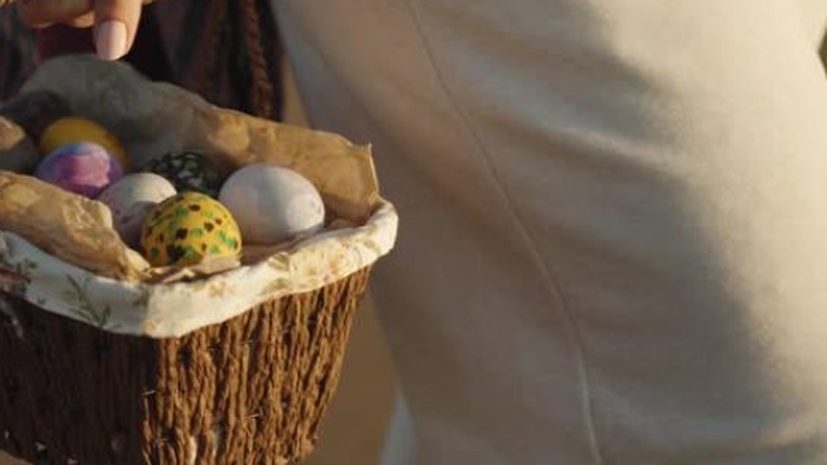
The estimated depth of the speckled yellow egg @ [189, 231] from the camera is 4.6 feet.
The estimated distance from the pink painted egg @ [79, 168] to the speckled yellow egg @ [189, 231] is 0.4 feet.
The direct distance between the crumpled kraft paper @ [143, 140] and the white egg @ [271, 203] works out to 0.5 feet.
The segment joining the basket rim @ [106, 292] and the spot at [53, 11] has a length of 0.7 feet.
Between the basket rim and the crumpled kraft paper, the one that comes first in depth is the basket rim.
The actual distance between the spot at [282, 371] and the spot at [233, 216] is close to 0.3 feet.
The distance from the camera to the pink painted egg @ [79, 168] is 5.0 feet.
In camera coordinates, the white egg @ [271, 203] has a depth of 4.8 feet.
